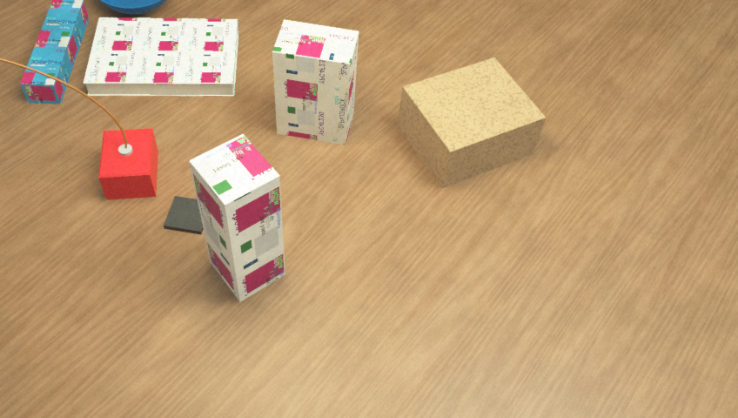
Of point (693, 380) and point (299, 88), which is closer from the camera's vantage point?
point (693, 380)

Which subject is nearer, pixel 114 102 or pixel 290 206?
pixel 290 206

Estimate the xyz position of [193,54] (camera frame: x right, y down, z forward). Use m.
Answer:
(-0.262, -0.231, 1.098)

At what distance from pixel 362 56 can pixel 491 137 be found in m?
0.295

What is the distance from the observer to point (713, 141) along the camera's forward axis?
43.04 inches

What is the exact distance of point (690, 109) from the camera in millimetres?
1131

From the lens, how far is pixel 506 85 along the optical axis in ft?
3.358

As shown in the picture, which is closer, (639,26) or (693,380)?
(693,380)

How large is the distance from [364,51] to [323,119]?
206 millimetres

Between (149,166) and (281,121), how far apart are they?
0.635 ft

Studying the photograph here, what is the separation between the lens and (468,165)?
3.254 ft

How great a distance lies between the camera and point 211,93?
108.2 centimetres

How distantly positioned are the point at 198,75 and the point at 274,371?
1.540ft

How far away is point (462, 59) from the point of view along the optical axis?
3.824 feet

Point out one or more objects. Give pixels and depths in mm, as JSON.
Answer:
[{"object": "tile", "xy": [184, 216], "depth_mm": 945}, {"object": "book", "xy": [163, 57], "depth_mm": 1090}, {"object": "box", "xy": [55, 51], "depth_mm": 1063}]

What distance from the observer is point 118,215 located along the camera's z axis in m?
0.948

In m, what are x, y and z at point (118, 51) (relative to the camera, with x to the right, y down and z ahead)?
(-0.372, -0.233, 1.091)

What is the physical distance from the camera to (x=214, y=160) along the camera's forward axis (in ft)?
2.489
